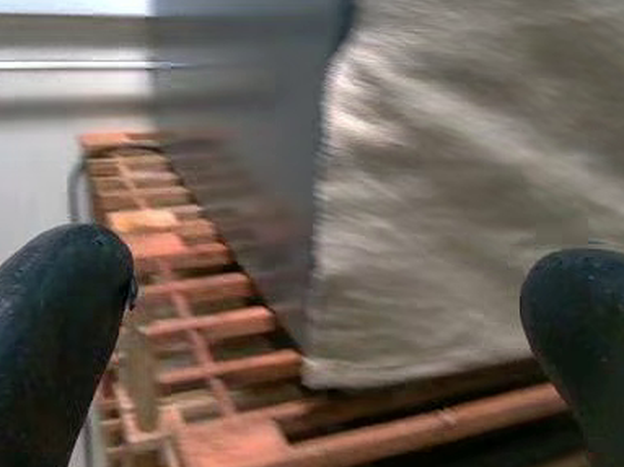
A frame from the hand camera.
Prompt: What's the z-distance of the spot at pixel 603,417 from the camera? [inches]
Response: 3.5 in

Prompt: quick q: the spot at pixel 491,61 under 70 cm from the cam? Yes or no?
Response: Yes

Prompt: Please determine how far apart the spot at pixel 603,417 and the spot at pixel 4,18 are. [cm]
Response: 66.7 cm

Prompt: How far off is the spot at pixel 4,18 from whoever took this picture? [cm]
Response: 61.4 cm

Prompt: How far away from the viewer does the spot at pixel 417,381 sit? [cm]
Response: 36.3 cm

